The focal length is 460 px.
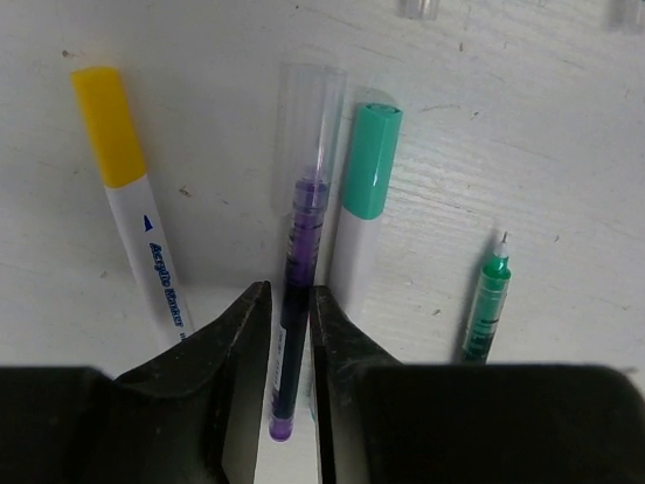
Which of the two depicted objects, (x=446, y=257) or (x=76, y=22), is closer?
(x=76, y=22)

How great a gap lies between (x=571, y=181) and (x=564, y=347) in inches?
2.68

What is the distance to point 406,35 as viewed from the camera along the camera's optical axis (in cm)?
11.8

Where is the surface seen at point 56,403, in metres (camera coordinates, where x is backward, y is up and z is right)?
(-0.032, -0.012, -0.019)

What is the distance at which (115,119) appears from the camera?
0.392 ft

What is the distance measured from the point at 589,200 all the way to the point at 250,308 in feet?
0.356

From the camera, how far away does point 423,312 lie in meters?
0.163

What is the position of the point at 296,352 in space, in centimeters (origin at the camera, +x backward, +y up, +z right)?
(-15.8, -3.8, -0.9)

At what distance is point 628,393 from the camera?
3.5cm

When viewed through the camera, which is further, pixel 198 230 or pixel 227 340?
pixel 198 230

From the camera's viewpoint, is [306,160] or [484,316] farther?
[484,316]

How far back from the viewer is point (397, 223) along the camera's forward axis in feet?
0.476

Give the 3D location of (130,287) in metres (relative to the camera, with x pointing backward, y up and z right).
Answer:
(-0.153, -0.015, -0.065)

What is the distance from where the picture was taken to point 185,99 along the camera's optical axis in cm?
12.4

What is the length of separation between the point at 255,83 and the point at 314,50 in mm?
18

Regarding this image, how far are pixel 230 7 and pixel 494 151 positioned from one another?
8.3cm

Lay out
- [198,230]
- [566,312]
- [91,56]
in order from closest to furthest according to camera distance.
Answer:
[91,56] < [198,230] < [566,312]

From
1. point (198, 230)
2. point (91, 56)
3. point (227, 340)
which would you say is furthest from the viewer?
point (198, 230)

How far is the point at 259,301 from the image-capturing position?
12.5cm

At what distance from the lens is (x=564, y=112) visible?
0.130 m

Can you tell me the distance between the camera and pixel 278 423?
177 millimetres

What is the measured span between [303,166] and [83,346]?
0.107 m
